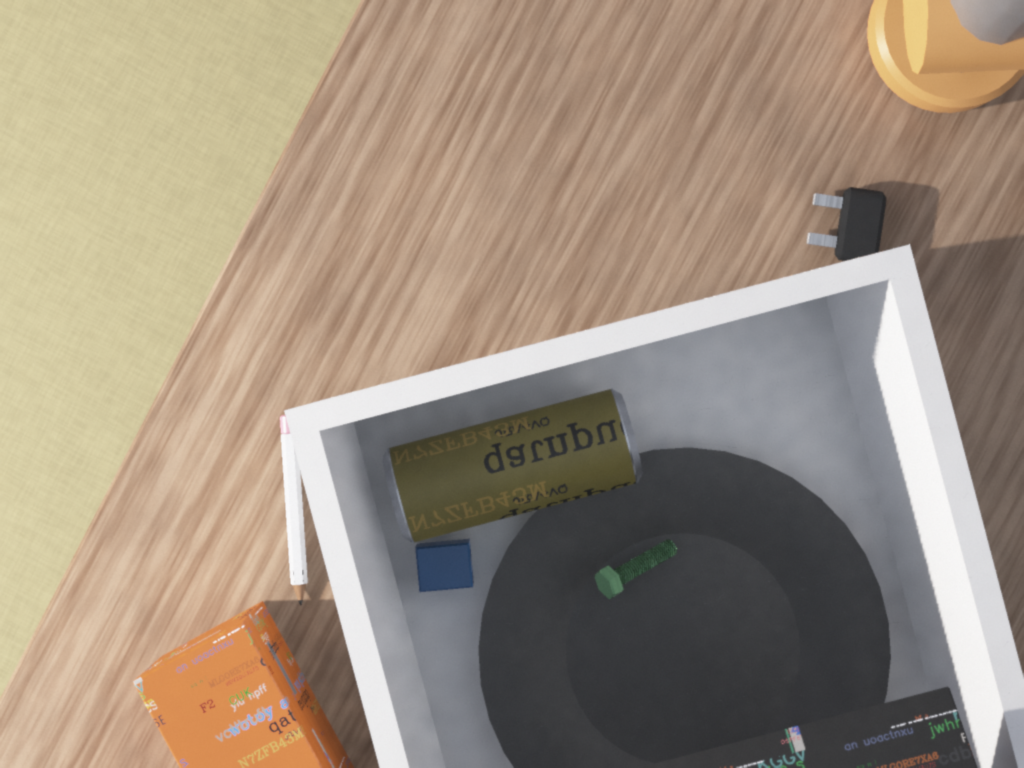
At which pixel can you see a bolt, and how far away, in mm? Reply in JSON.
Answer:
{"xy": [633, 568], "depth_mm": 1235}

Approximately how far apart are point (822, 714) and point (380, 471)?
0.923ft

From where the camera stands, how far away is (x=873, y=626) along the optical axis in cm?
124.5

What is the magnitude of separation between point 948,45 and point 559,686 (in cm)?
41.0

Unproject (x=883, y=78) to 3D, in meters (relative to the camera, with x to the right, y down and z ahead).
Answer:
(0.207, -0.170, 1.252)

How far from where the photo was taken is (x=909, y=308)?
104.1cm

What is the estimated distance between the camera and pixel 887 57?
4.021 ft

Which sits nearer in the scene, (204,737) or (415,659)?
(204,737)

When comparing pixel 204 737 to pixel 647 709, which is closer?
pixel 204 737

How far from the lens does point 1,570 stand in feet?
7.234

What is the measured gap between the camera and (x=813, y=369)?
1259 mm

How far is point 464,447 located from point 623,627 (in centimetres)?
14.7

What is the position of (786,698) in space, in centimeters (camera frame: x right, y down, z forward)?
(15.4, 17.6, 125.8)

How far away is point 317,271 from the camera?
1.261 m

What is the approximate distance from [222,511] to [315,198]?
18.3cm

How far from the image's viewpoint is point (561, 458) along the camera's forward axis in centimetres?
119.2

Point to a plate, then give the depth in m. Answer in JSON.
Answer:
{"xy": [683, 627], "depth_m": 1.257}

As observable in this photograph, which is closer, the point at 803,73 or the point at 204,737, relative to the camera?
the point at 204,737

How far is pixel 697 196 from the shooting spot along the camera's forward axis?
1260 millimetres
